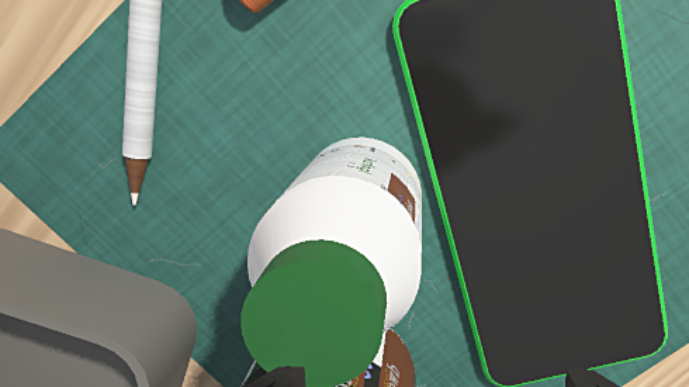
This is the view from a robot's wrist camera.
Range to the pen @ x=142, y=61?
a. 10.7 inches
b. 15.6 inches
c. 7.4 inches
c.
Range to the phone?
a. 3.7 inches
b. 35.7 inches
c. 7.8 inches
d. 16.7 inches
c.
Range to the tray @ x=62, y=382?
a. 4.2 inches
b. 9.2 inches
b.
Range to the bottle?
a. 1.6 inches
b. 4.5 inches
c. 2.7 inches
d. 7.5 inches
b.
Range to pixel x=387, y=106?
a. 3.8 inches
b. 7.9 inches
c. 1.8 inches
b.
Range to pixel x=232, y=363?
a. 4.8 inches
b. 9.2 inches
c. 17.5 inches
b.
